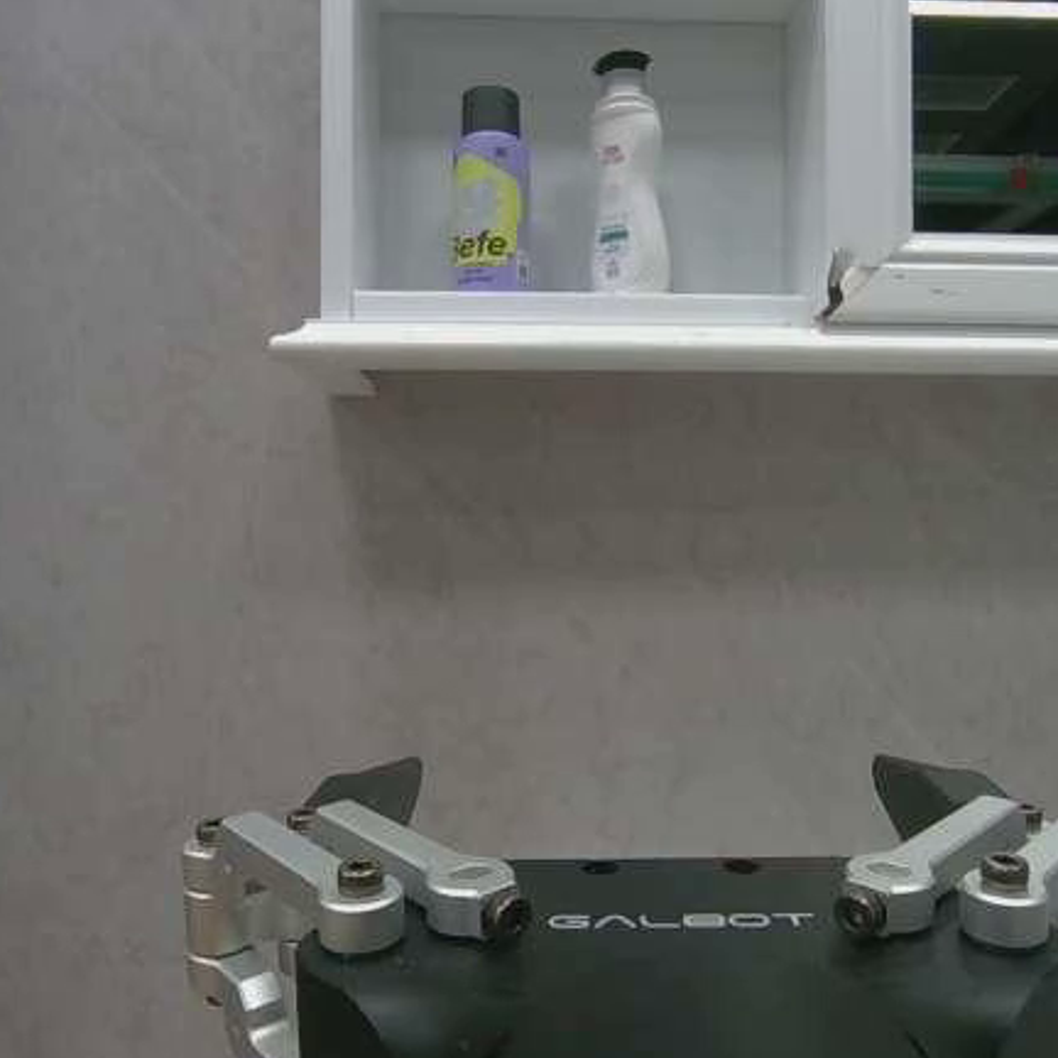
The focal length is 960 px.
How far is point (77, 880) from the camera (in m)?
0.621
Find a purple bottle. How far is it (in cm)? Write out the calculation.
Location: (488, 155)
Edges: (491, 86), (491, 290)
Apparent size = 290 - 86 = 204 px
Physical size ≈ 11.1 cm
Depth = focal length × physical size / apparent size = 960 × 11.1 / 204 = 52.2 cm
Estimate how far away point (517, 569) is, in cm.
62.8
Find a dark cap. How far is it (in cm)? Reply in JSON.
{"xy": [488, 101], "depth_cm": 52.6}
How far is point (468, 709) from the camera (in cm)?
62.8
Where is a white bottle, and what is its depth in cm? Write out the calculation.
Location: (630, 260)
Edges: (631, 50), (631, 292)
Apparent size = 292 - 50 = 242 px
Physical size ≈ 13.9 cm
Depth = focal length × physical size / apparent size = 960 × 13.9 / 242 = 55.1 cm
